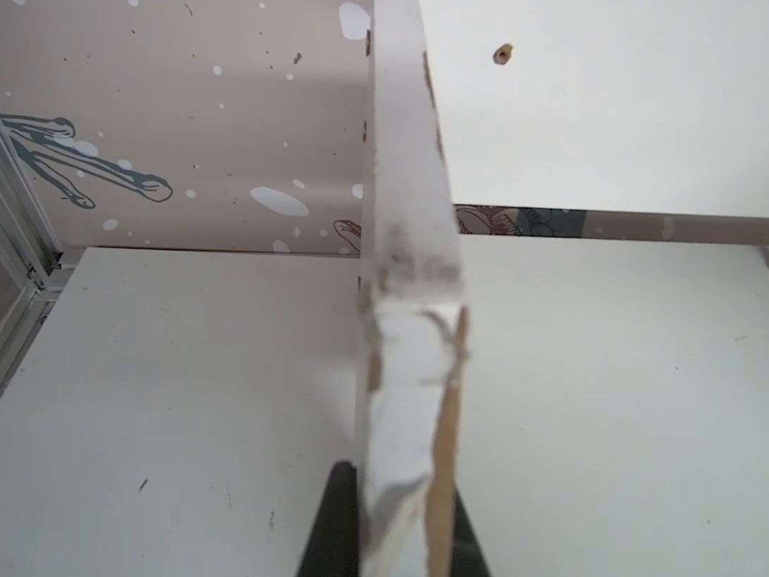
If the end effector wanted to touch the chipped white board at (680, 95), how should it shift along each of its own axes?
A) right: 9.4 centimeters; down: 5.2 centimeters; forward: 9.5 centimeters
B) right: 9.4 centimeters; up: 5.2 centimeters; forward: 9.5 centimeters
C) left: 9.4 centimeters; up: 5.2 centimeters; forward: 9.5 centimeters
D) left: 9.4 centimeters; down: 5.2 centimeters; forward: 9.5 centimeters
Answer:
B)
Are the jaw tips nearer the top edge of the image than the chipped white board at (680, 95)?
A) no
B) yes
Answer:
A)
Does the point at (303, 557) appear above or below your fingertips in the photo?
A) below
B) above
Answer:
A)
